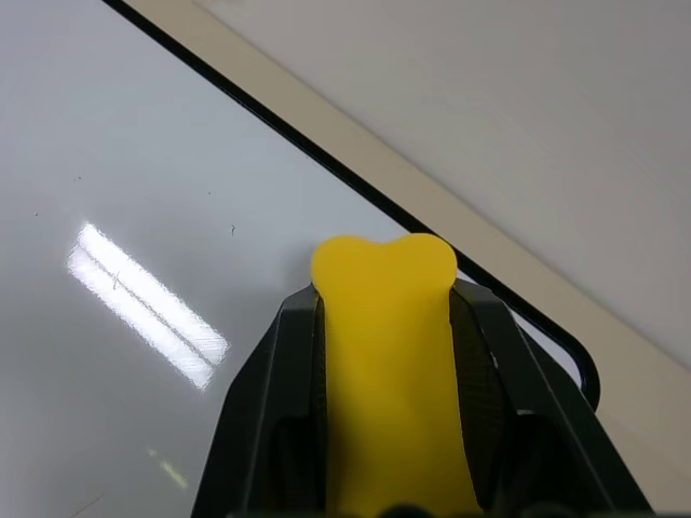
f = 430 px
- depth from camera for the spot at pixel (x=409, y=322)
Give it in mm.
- That's 89 mm.
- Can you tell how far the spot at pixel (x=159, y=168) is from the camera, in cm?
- Somewhere near 12.1 cm.
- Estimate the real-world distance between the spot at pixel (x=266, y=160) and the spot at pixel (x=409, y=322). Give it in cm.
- I'd say 6.7 cm.
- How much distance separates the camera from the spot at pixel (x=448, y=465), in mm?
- The camera is 78 mm from the spot at pixel (x=448, y=465).
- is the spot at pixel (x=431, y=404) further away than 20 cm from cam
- no
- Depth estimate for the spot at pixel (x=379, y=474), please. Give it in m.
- Depth: 0.078 m.
